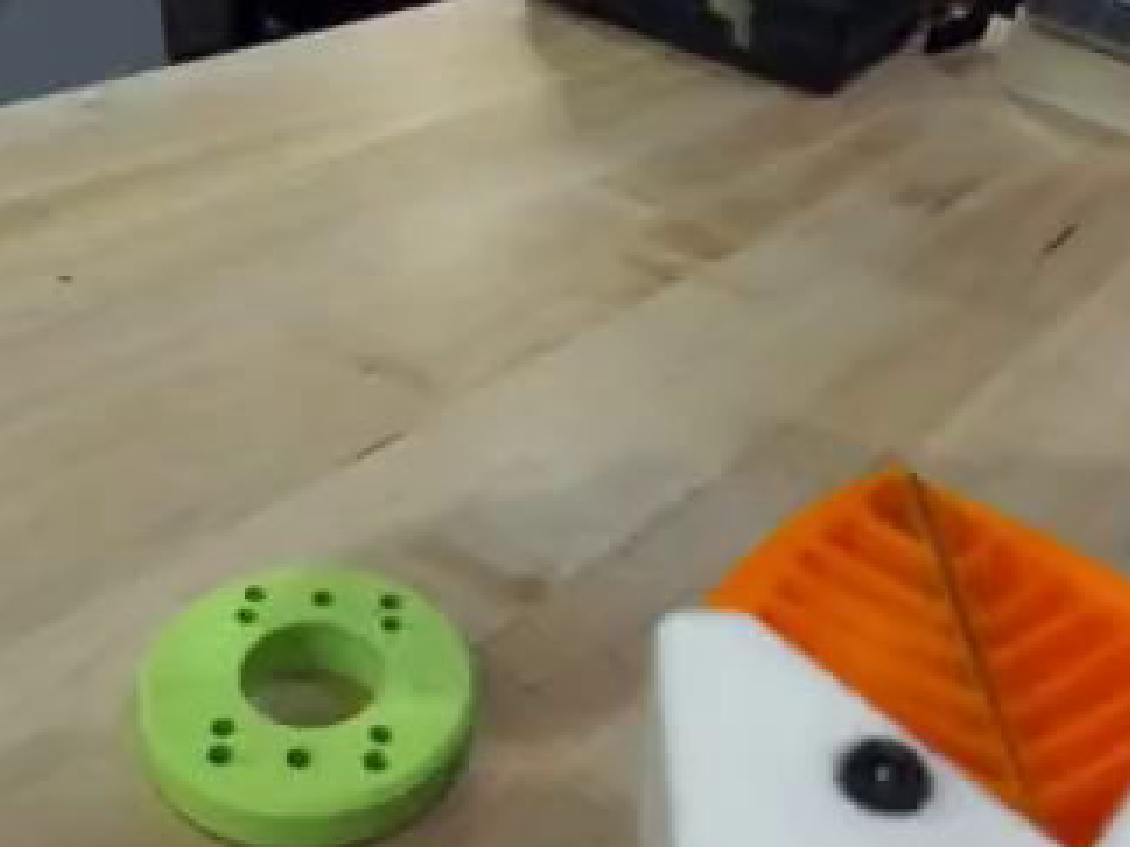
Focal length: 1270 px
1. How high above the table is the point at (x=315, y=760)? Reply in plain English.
It's 1.9 cm up.
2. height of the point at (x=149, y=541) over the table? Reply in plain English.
It's 0.0 cm up.
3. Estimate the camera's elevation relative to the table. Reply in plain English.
It's 28.1 cm up.
